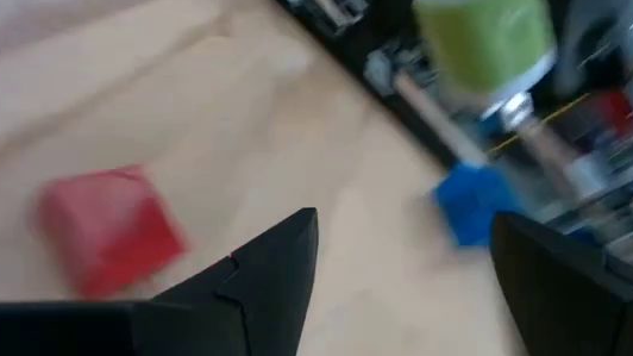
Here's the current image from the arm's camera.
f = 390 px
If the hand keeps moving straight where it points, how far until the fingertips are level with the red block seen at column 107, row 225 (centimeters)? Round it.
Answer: Around 6 centimeters to go.
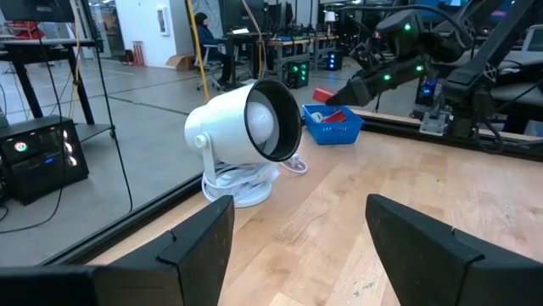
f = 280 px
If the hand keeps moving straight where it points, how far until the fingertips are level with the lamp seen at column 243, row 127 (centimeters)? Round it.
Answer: Around 22 centimeters to go.
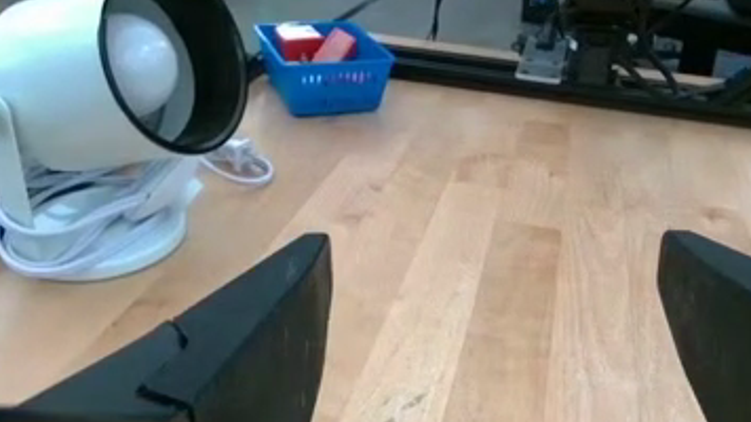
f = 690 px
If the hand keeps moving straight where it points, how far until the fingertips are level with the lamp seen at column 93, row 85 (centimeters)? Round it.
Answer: Around 22 centimeters to go.
